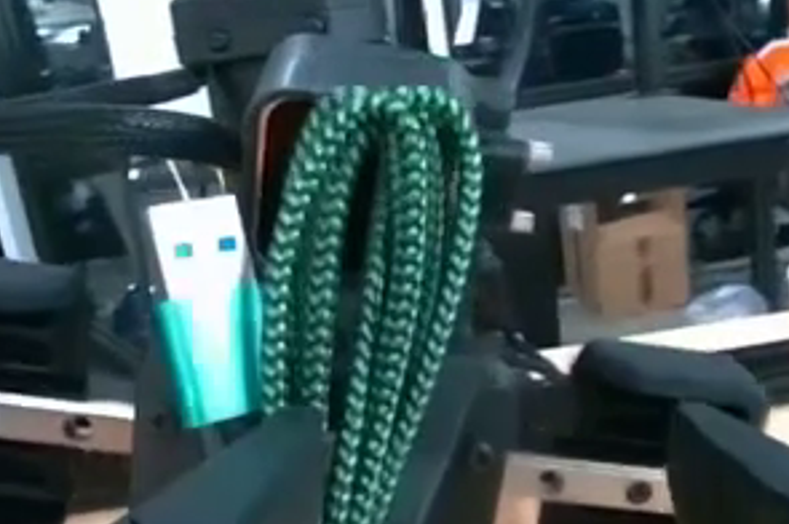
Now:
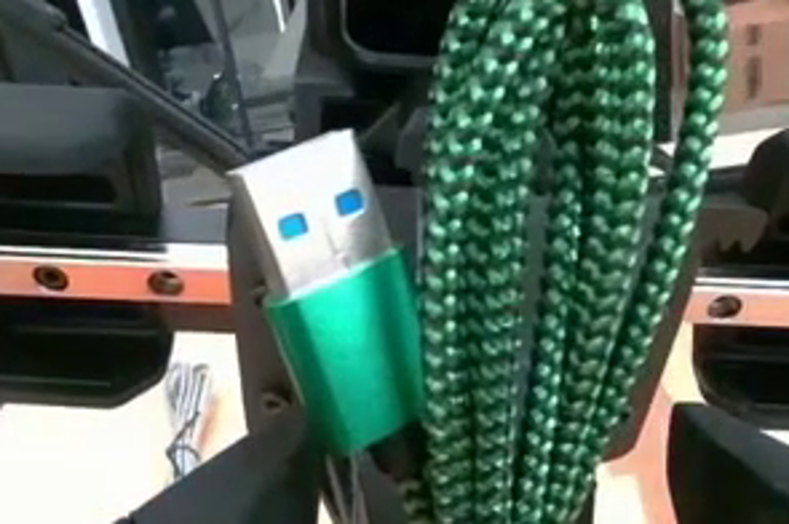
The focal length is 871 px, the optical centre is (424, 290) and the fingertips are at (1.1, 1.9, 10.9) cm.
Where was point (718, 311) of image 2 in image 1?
[545, 487]
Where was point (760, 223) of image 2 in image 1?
[577, 412]
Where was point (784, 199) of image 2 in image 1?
[595, 397]
